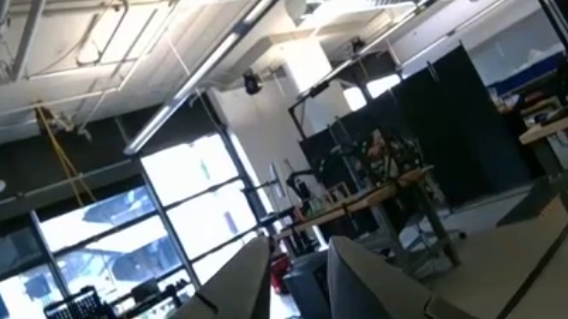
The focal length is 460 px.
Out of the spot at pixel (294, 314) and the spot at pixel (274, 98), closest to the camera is the spot at pixel (294, 314).
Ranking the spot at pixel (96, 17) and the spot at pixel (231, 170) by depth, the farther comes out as the spot at pixel (231, 170).
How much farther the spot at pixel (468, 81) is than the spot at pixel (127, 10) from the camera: 1.87 m.
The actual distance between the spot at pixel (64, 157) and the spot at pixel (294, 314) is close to 3.15 m.
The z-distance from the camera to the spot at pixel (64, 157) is 5.07 m.
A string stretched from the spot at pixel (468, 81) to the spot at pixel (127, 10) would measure 3.88 m.
